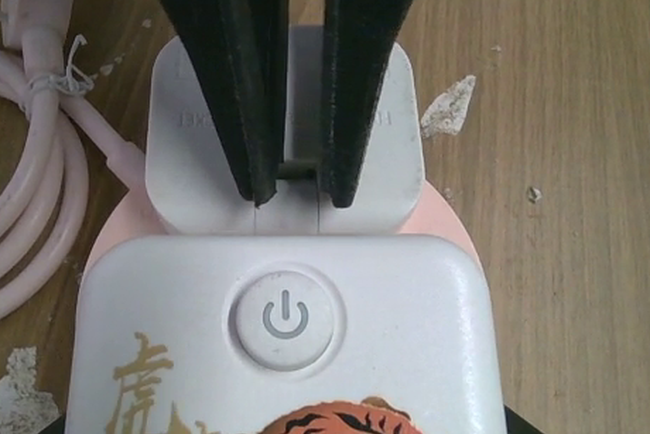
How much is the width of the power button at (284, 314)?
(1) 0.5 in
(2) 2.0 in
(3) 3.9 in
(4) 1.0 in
1
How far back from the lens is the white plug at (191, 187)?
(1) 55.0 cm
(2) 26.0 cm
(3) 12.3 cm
3
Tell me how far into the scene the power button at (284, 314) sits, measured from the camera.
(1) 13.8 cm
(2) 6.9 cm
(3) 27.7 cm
2
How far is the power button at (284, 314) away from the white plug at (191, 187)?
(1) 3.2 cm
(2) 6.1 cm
2
